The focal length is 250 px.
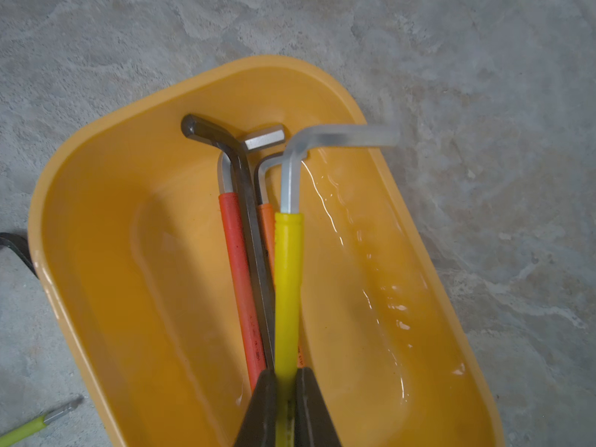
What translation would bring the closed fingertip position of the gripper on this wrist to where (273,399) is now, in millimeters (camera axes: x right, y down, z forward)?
(-3, -6, -22)

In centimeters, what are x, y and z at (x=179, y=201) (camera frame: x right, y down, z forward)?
(-8.6, -1.4, 17.7)

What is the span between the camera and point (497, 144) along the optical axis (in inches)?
8.80

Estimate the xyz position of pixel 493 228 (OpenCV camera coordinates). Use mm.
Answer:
(161, 4, 215)

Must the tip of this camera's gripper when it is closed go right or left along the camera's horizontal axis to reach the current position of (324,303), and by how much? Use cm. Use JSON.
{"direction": "right", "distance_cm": 2.3}

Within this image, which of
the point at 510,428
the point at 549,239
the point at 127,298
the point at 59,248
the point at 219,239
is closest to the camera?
the point at 59,248

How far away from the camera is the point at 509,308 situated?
210 millimetres

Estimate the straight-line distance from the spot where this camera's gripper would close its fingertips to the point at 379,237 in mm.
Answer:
91

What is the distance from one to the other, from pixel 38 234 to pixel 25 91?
14.0 cm

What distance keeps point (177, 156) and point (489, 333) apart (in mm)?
266

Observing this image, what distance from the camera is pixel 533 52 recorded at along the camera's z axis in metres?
0.238

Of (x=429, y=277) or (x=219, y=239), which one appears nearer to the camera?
(x=429, y=277)

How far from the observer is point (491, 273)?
0.211 meters

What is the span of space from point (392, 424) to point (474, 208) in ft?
0.554

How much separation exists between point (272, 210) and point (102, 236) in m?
0.105

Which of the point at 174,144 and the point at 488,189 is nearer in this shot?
the point at 174,144

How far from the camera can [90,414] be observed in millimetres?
159

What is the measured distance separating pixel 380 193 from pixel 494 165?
5.98 inches

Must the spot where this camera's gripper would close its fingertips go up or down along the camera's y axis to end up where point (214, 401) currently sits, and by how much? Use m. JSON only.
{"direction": "down", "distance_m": 0.061}

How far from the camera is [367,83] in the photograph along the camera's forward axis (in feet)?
0.695

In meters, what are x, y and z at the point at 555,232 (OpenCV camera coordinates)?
(0.217, 0.007, 0.223)

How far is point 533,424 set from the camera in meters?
0.202

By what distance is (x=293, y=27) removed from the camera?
0.208 meters

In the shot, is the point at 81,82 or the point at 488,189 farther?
the point at 488,189

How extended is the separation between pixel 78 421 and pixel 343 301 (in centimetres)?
19.6

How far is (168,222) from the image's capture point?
0.175 meters

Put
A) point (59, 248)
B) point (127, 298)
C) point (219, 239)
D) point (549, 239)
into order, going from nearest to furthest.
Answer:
point (59, 248)
point (127, 298)
point (219, 239)
point (549, 239)
